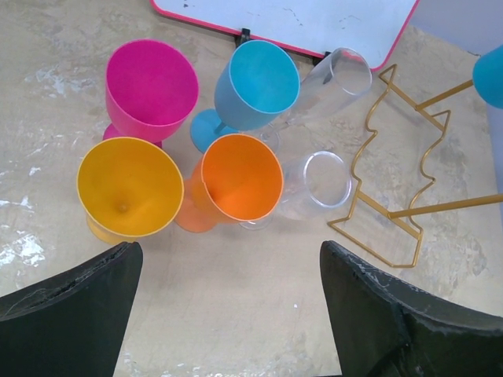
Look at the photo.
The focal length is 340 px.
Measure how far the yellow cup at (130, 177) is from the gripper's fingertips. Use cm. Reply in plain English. The distance separating the yellow cup at (130, 177) from the fingertips is 22.5 centimetres.
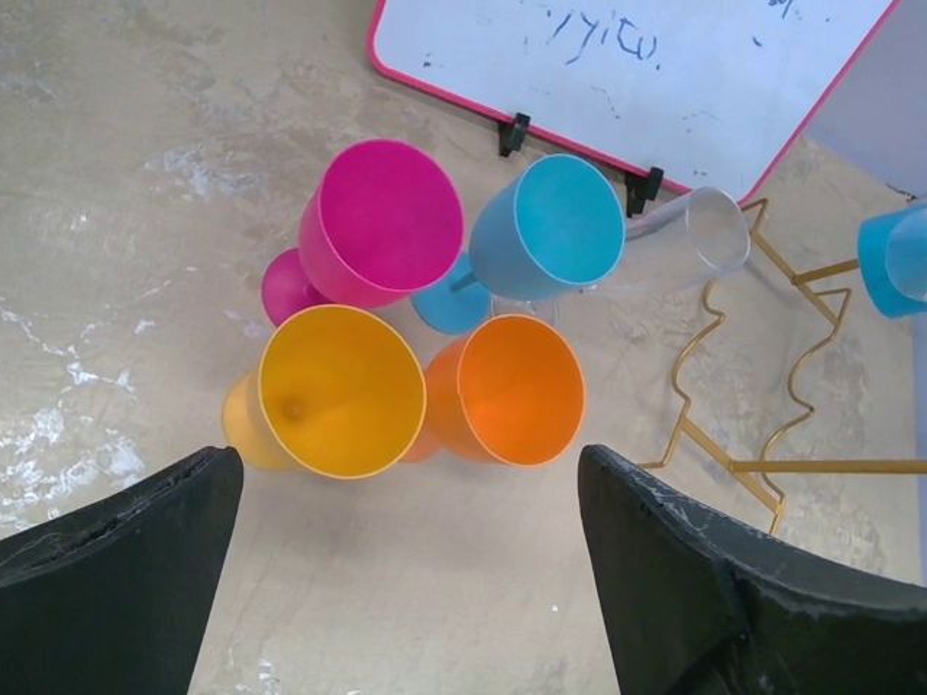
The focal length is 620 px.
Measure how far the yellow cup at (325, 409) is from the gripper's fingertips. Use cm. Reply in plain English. The distance separating the yellow cup at (325, 409) from the fingertips is 25.6 centimetres.
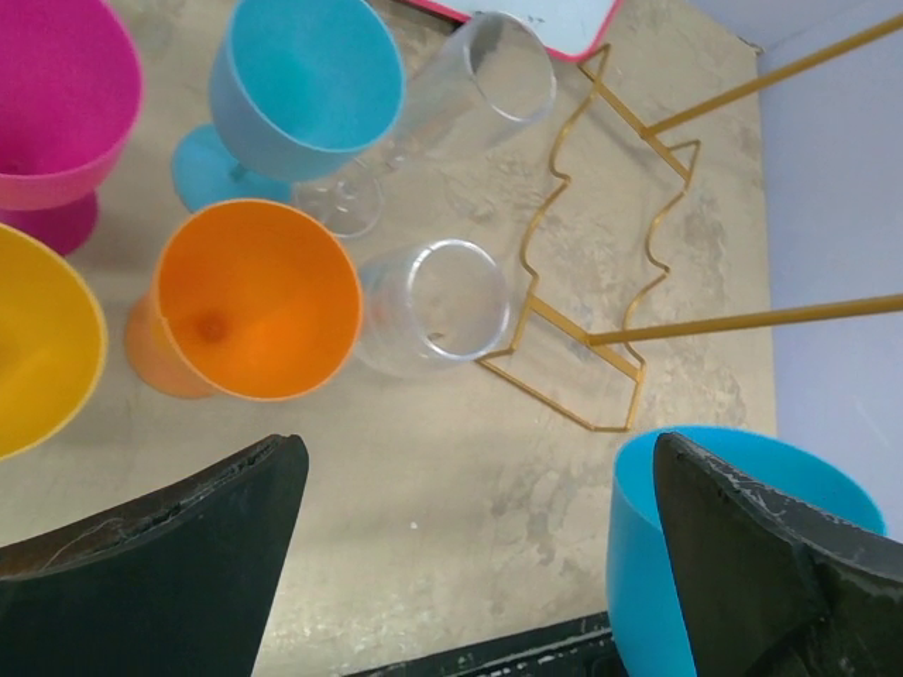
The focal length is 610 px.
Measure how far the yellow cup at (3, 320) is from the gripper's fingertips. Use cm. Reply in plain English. The distance separating the yellow cup at (3, 320) from the fingertips is 24.7 centimetres.
